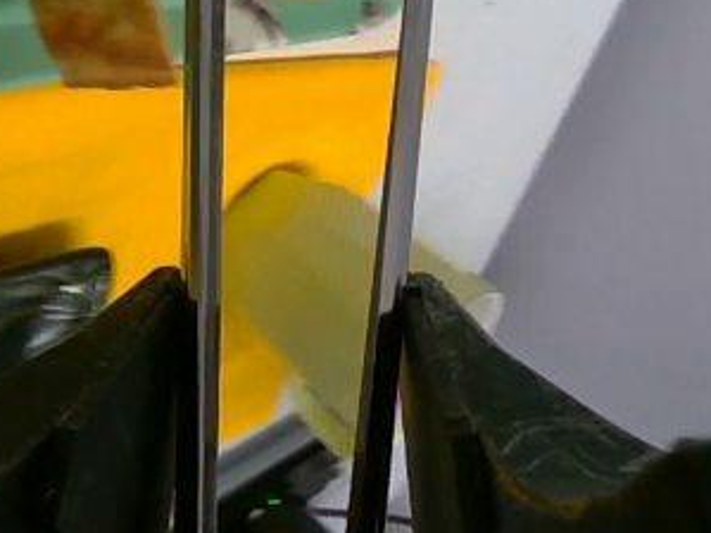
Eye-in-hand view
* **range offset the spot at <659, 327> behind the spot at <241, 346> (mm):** 259
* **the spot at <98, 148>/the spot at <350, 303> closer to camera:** spot at <98, 148>
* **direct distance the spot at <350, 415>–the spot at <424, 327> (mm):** 264
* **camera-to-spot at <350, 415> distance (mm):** 375
